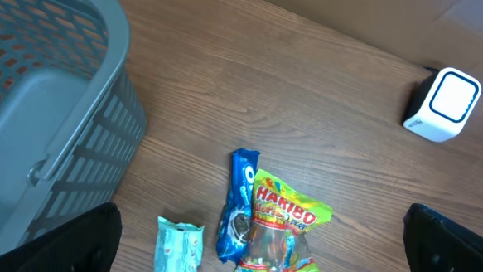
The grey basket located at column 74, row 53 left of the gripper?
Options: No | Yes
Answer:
Yes
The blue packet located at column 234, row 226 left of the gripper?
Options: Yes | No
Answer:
Yes
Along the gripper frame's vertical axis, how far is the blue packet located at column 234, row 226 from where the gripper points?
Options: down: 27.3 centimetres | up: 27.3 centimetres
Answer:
down: 27.3 centimetres
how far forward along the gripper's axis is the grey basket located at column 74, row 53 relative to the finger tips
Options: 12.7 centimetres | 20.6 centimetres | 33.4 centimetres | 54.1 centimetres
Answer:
33.4 centimetres
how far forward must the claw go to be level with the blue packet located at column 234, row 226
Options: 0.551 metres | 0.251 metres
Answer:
0.251 metres
